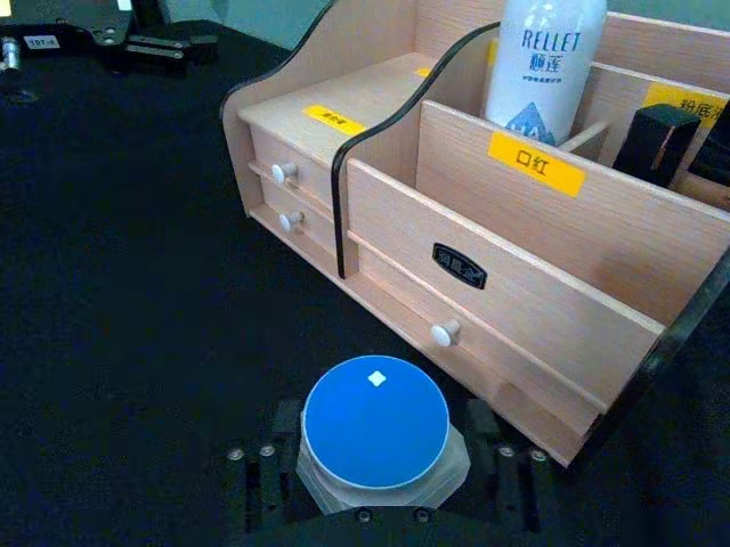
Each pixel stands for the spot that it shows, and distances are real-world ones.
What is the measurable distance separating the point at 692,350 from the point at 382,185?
19.8 centimetres

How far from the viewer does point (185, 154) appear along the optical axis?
16.75 inches

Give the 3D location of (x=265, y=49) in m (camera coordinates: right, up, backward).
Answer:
(-0.140, 0.325, -0.646)

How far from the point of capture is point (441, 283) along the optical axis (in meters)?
0.221

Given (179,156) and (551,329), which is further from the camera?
(179,156)

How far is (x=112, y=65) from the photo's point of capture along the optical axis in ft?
0.985

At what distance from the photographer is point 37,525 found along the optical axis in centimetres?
19.5

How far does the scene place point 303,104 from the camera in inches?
11.83

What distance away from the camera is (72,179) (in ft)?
1.305

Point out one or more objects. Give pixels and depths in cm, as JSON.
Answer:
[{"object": "watermelon frost", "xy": [374, 433], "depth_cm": 16.0}, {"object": "facial cleanser", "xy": [541, 63], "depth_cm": 19.7}, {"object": "tiered storage box", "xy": [536, 227], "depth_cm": 23.1}]

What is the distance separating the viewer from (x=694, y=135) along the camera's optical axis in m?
0.191

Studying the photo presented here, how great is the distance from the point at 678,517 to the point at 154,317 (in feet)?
0.950

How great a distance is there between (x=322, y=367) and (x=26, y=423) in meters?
0.155

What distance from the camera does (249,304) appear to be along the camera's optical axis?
0.286 metres

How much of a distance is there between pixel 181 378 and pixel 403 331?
0.415 feet

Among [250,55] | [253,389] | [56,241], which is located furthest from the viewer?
[250,55]

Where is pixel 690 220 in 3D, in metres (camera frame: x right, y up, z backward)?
(0.129, 0.021, -0.174)

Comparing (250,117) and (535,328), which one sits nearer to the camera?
(535,328)
